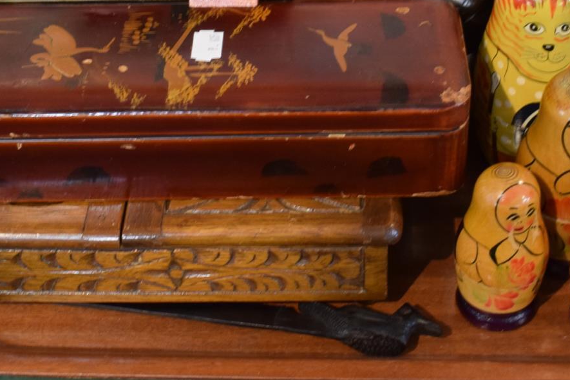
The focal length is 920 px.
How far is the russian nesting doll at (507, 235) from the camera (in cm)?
59.2
